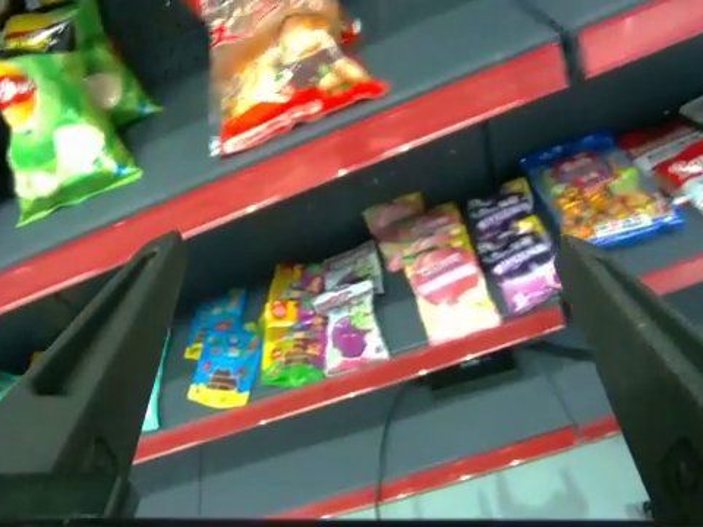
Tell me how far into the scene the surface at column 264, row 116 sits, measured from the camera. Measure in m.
0.483
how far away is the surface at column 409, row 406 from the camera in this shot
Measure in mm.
1128
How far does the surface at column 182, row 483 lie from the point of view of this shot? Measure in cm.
118.3
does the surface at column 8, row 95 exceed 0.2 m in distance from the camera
Yep
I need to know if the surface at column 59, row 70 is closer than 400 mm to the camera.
Nope
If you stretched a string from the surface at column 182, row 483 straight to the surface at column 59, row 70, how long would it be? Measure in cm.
101.0
